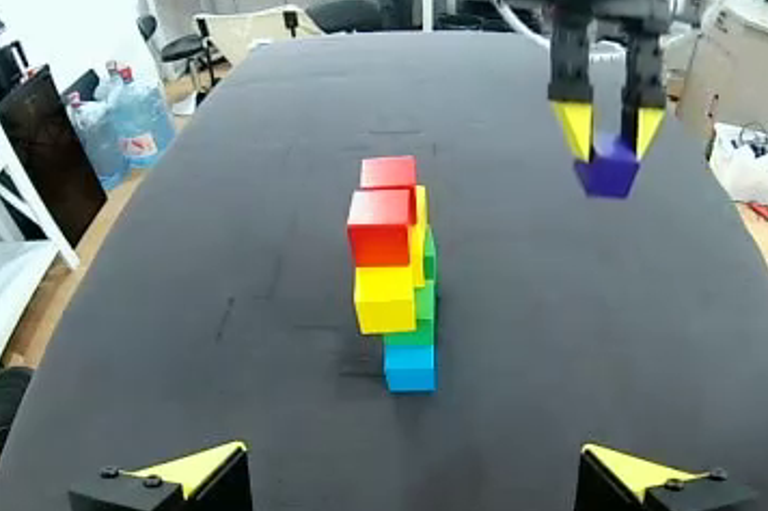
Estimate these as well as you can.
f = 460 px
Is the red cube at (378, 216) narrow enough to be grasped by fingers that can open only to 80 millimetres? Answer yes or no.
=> Yes
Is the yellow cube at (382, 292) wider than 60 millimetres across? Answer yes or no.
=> No
